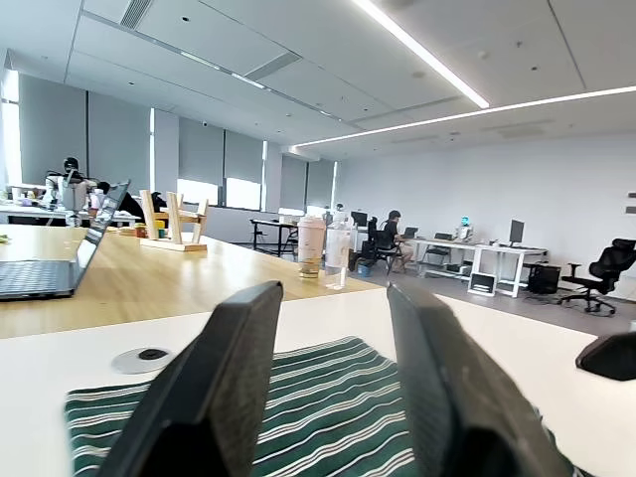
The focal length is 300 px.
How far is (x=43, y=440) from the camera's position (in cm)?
19.7

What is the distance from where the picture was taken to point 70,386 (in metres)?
0.25

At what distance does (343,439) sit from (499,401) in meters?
0.21

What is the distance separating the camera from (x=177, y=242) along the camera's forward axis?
102.6cm

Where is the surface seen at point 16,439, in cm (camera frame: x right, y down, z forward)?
(-20.6, 11.9, 19.3)

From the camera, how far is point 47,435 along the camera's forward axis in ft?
0.66

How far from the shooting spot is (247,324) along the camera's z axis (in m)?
0.07

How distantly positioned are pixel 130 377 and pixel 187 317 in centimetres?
13.9

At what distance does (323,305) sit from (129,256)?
60.6 centimetres

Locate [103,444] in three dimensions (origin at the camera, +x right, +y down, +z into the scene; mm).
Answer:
(-150, 125, 202)

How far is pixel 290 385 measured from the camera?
0.29 metres

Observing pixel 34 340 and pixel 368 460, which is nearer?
pixel 368 460

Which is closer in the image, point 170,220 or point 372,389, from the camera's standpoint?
point 372,389

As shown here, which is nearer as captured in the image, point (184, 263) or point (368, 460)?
point (368, 460)

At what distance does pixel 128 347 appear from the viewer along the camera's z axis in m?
0.33

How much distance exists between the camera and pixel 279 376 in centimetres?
30.2

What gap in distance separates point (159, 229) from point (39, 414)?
1044 mm

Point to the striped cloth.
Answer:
[338,398]
